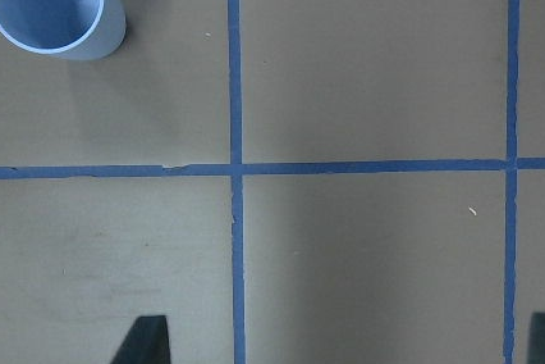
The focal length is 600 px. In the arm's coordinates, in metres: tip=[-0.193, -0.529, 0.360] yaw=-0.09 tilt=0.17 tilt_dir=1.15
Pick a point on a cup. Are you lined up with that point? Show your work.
Cup: at (54, 4)
Spot straight below the gripper: (305, 207)
Error right in the image ≈ -0.202 m
Error up in the image ≈ 0.170 m
Image right, in the arm's axes = (cos(yaw), sin(yaw)) = (cos(-0.09), sin(-0.09)) = (0.996, -0.090)
Image up, in the arm's axes = (-sin(yaw), cos(yaw)) = (0.090, 0.996)
Move = error right · image right + error up · image up = -0.202 · (0.996, -0.090) + 0.170 · (0.090, 0.996) = (-0.186, 0.188) m
Goal = tip + move = (-0.193, -0.529) + (-0.186, 0.188) = (-0.379, -0.341) m
Length of the move = √((-0.186)² + 0.188²) = 0.264 m
Lined up (within 0.02 m)? 0.264 ≥ 0.02, so no
